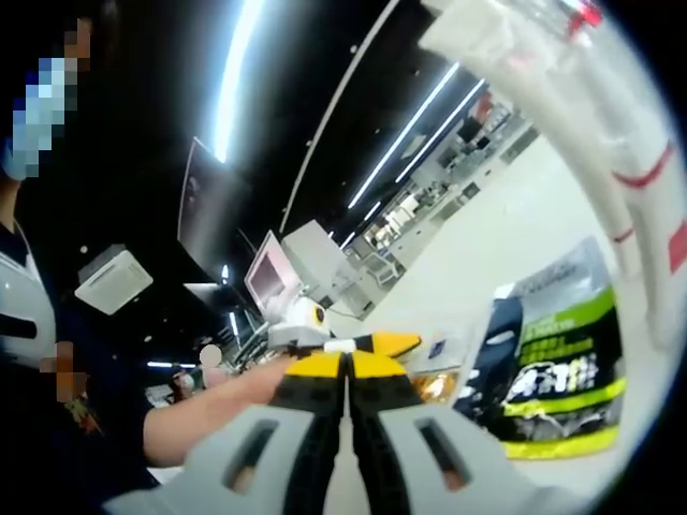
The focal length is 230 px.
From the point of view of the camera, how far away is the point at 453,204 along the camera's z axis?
8.798ft

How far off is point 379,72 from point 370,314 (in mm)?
3302

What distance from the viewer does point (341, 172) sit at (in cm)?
430.4

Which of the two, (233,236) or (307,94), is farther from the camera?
(307,94)

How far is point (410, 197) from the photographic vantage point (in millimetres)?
4945

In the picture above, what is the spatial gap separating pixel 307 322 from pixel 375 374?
198mm

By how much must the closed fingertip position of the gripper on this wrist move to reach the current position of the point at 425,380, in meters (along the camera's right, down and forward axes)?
(0.066, 0.062, 0.049)

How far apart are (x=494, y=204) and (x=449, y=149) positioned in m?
4.975

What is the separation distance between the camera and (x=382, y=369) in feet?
0.293

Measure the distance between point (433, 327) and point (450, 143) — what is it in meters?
5.431

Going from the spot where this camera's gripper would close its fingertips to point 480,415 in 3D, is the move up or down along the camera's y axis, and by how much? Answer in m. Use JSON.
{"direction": "down", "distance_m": 0.042}

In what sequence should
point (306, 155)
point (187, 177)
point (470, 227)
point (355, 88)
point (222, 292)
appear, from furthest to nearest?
point (306, 155) > point (355, 88) > point (222, 292) > point (187, 177) > point (470, 227)

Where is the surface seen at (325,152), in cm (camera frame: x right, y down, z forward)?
(-28.2, -170.6, 350.5)

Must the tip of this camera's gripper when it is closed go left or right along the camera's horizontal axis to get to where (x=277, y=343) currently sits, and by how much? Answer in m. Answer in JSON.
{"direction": "left", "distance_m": 0.093}

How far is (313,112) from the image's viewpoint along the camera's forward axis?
2.497m

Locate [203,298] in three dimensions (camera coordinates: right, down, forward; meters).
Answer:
(-0.938, 0.297, 1.295)

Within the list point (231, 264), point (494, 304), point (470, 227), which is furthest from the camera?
point (231, 264)

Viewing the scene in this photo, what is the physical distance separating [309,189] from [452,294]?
13.562 ft

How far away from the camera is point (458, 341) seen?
0.193 m

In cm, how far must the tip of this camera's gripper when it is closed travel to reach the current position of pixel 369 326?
42.5

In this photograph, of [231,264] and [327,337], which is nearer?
[327,337]

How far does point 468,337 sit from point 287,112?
2.840 m

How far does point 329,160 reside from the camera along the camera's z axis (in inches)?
147.24

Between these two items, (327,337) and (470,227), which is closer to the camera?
(327,337)

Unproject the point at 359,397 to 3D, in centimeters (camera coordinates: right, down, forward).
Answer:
(0.6, 5.2, 7.0)

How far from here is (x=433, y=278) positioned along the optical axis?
1.507 ft

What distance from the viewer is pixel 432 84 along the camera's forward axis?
3106 mm
